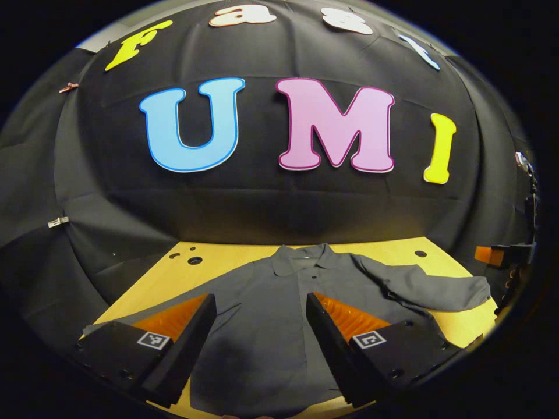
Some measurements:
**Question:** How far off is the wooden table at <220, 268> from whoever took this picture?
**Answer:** I'd say 0.516 metres.

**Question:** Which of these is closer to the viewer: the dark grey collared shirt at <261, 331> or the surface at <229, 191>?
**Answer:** The dark grey collared shirt at <261, 331>, it seems.

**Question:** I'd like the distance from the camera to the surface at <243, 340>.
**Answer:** Maybe 0.262 metres.

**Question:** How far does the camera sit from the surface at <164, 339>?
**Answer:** The camera is 0.060 metres from the surface at <164, 339>.

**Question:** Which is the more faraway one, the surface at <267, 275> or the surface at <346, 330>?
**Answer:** the surface at <267, 275>

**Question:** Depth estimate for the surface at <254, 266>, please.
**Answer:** Estimated at 0.519 metres.

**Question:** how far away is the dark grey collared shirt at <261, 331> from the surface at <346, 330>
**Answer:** About 0.286 metres.

